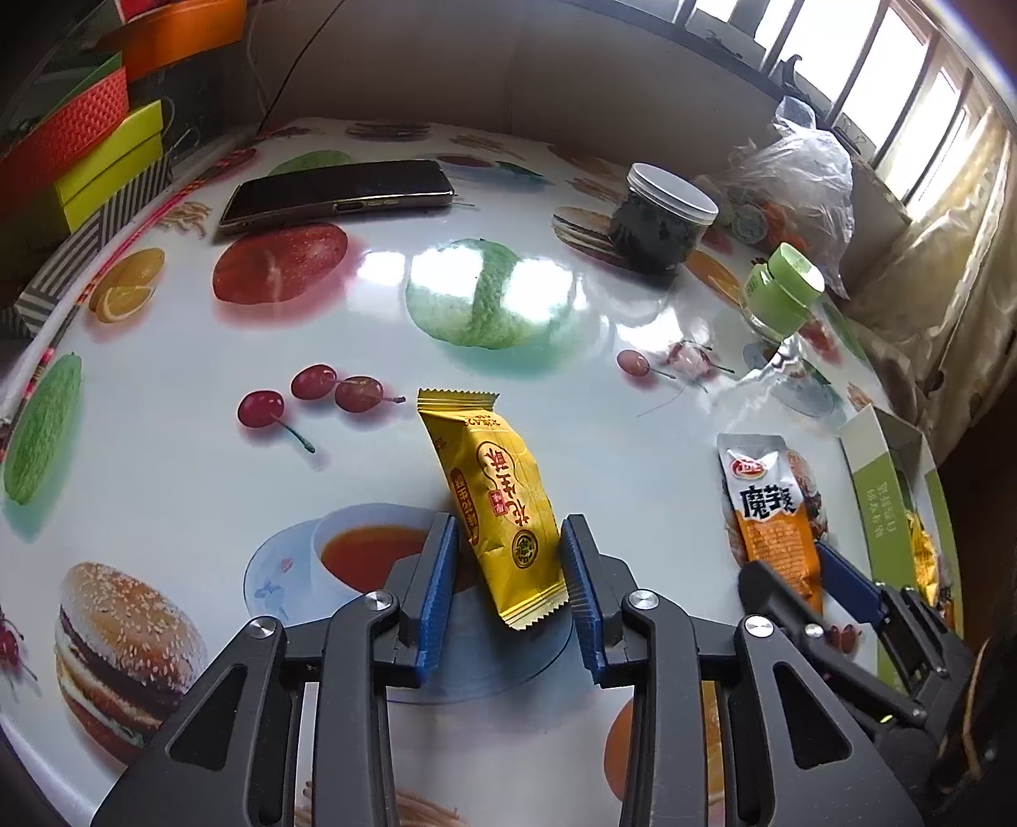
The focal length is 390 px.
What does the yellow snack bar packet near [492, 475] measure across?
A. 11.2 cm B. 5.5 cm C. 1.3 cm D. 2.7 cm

D

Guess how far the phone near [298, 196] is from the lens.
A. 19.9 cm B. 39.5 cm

A

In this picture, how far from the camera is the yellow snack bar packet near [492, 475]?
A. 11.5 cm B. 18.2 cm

A

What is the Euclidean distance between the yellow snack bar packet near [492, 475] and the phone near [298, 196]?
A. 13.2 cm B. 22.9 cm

B

